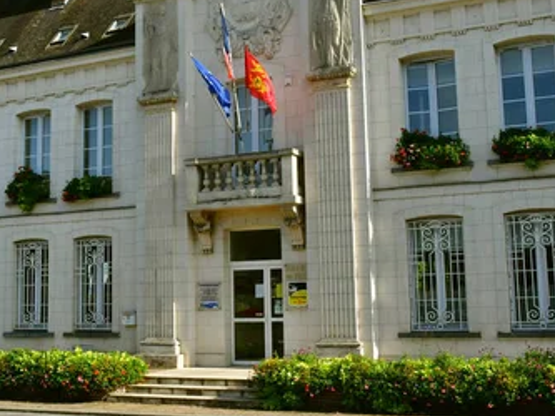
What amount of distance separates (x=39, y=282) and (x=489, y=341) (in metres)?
9.36

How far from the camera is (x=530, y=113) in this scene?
49.0 feet

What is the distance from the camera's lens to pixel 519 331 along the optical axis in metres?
14.5

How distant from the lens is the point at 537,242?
1470cm

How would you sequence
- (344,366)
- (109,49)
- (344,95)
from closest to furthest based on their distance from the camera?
(344,366) < (344,95) < (109,49)

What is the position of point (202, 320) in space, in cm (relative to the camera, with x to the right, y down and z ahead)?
(-137, 205, 1680)

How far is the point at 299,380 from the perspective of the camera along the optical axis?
13390mm

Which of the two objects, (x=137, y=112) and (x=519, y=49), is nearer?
(x=519, y=49)

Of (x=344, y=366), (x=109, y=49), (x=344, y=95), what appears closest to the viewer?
(x=344, y=366)

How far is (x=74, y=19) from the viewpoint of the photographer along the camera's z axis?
2075 cm

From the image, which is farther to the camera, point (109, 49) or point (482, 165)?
point (109, 49)

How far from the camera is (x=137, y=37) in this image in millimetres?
17851

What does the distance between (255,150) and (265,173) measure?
1020mm

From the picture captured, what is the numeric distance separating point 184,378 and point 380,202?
14.5 feet

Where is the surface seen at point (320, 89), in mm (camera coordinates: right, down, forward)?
(755, -2079, 15884)

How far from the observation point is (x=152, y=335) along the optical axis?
16.8 m

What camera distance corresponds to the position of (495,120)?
1504cm

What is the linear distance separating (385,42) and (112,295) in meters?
7.23

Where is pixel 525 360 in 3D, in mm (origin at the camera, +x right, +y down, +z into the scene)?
(3363, 2062, 12603)

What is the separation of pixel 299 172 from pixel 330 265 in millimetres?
1720

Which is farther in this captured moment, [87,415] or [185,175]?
[185,175]

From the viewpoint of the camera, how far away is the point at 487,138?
1506cm

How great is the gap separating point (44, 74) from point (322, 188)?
7.25m
